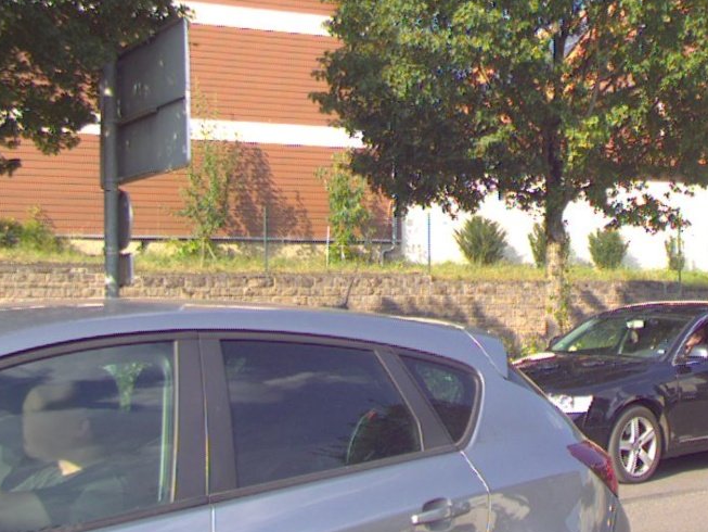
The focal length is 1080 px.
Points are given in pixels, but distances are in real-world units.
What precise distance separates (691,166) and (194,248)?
11913 mm

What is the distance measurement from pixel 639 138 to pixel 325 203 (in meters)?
9.55

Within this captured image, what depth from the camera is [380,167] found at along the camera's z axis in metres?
16.1

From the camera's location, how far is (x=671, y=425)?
8.87 m

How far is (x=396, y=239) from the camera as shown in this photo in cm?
2605

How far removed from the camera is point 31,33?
10.3 m

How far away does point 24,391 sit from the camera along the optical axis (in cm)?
237

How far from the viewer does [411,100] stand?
13.5 meters

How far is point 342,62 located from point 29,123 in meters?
4.31

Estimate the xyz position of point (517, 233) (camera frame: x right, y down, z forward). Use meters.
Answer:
(4.22, -0.78, 27.36)

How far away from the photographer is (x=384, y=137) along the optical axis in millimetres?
14948

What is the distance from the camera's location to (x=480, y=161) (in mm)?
14653

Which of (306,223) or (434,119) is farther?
(306,223)

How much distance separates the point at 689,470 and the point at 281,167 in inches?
676

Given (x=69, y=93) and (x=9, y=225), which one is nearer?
(x=69, y=93)

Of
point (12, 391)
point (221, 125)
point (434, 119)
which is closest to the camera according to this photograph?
point (12, 391)

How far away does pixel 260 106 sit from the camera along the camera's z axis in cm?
2509

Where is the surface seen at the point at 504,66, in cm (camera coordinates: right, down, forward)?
(219, -275, 1549)

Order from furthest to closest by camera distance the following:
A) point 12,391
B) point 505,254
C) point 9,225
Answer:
point 505,254 > point 9,225 > point 12,391

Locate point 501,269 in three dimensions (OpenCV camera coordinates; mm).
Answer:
(3444, 89, 24767)

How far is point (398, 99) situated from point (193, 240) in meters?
11.4

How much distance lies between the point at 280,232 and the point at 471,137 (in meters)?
11.5

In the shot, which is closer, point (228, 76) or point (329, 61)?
point (329, 61)
